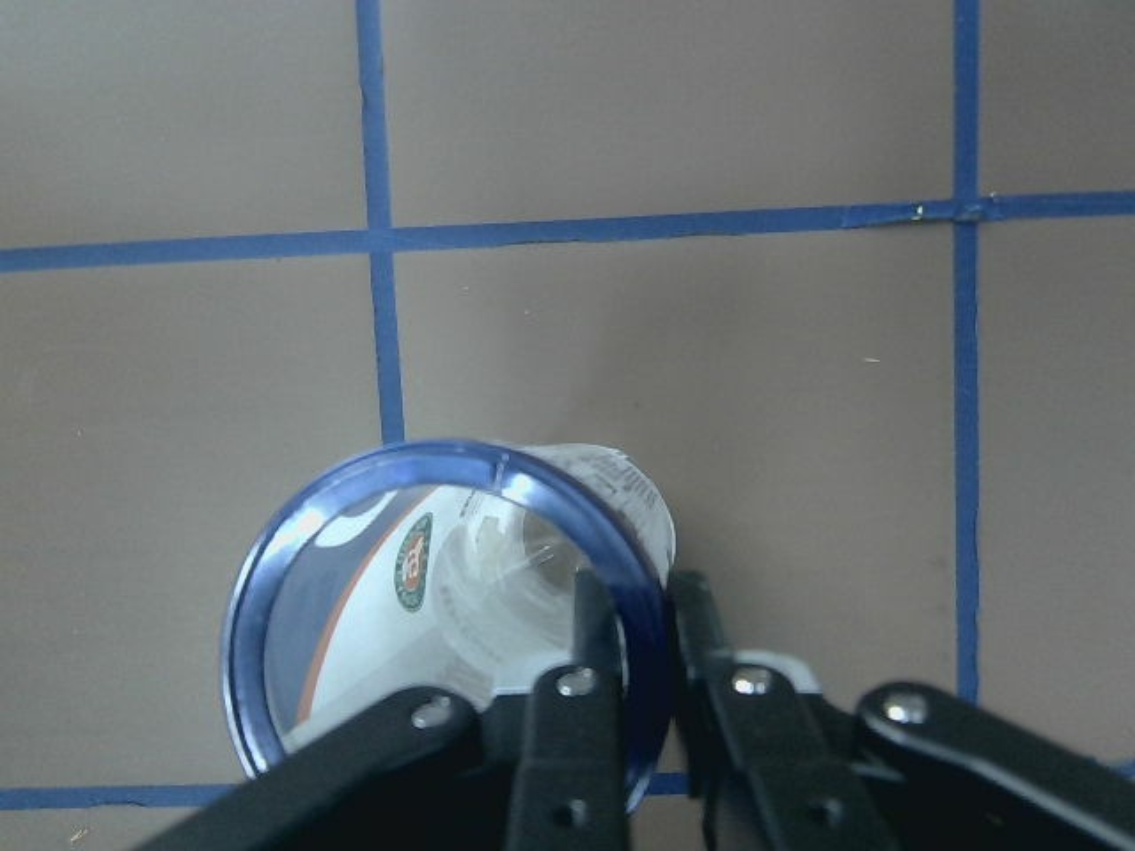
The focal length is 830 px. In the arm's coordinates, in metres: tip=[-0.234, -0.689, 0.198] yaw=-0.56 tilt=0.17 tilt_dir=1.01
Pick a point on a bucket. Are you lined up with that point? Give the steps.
Bucket: at (422, 562)
Spot straight below the gripper: (641, 623)
Gap right in the picture ≈ -0.048 m
Gap up in the picture ≈ 0.007 m
Picture right, in the arm's axes = (cos(yaw), sin(yaw)) = (cos(-0.56), sin(-0.56)) = (0.847, -0.531)
Picture up, in the arm's axes = (-sin(yaw), cos(yaw)) = (0.531, 0.847)
Move = gap right × picture right + gap up × picture up = -0.048 × (0.847, -0.531) + 0.007 × (0.531, 0.847) = (-0.037, 0.031) m
Target = tip + move = (-0.234, -0.689) + (-0.037, 0.031) = (-0.271, -0.658) m
Length of the move = √((-0.037)² + 0.031²) = 0.048 m
Lined up (within 0.02 m)? 0.048 ≥ 0.02, so no
